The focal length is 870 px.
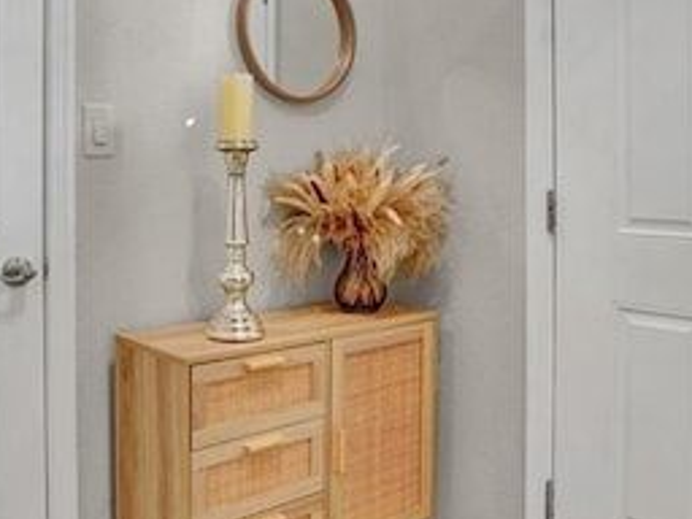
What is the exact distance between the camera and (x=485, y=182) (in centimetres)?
232

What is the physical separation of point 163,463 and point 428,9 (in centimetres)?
139

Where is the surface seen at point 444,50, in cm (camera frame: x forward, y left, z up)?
(237, -27, 58)

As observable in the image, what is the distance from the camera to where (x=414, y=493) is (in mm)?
2331

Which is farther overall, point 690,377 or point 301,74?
point 301,74

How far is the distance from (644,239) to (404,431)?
0.77 meters

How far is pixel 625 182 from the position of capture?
2.03 meters

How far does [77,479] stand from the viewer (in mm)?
2014

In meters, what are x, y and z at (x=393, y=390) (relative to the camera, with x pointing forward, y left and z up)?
(2.25, -0.12, -0.32)

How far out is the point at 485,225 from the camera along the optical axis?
233 cm

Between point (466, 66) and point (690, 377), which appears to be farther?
point (466, 66)

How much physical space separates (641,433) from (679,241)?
1.50 ft

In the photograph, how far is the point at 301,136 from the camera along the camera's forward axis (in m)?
2.36

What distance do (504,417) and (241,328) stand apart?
792 millimetres

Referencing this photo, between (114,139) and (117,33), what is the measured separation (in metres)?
0.25

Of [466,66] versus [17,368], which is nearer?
[17,368]

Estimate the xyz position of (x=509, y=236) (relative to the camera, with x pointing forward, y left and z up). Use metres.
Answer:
(2.28, -0.42, 0.07)

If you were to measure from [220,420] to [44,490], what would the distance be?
45 centimetres

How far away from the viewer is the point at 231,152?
6.39 ft

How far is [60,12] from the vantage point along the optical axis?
6.06 feet

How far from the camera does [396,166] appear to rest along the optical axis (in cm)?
253
